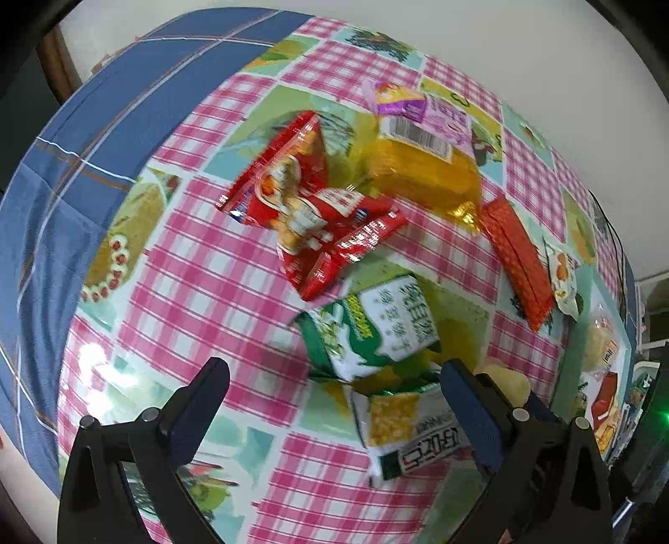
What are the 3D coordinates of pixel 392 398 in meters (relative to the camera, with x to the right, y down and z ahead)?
(0.031, 0.057, 0.122)

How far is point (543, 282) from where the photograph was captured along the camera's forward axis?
0.181m

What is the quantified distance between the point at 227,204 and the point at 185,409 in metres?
0.109

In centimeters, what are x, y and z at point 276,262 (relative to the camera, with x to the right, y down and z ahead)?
(-3.3, -1.5, 14.6)

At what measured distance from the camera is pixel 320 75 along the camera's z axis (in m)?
0.184

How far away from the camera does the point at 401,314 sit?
0.423 ft

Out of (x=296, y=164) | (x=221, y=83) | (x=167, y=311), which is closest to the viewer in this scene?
(x=296, y=164)

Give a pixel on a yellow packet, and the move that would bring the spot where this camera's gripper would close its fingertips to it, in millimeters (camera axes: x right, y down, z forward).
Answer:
[422,168], offset (55, -108, 9)

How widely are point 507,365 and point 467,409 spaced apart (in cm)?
13.0

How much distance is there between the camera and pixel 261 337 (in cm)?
13.7

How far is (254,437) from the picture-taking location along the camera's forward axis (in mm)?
124

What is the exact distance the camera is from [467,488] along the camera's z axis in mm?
139

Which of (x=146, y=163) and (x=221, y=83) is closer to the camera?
(x=146, y=163)

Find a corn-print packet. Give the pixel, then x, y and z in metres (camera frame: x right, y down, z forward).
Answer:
(412, 431), at (0.042, 0.077, 0.117)

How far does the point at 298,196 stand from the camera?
0.364ft

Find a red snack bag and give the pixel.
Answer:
(309,214)

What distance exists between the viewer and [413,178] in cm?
14.2

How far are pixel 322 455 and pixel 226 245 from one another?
0.451 feet

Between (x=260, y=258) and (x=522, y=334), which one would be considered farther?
(x=522, y=334)

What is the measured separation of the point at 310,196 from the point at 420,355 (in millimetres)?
115
